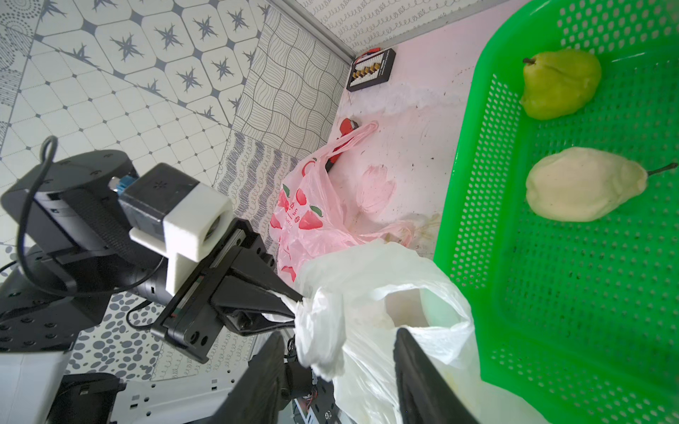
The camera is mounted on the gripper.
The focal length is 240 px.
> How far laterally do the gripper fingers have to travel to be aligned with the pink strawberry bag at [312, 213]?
Best guess: 0.054 meters to the left.
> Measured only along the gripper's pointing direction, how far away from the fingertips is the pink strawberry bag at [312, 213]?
About 0.380 meters along the axis.
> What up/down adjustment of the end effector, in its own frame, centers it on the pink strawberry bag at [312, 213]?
It's 0.146 meters down in the gripper's frame.
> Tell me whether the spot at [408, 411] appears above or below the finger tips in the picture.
The spot at [408, 411] appears below the finger tips in the picture.
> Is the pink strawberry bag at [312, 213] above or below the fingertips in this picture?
The pink strawberry bag at [312, 213] appears above the fingertips in the picture.
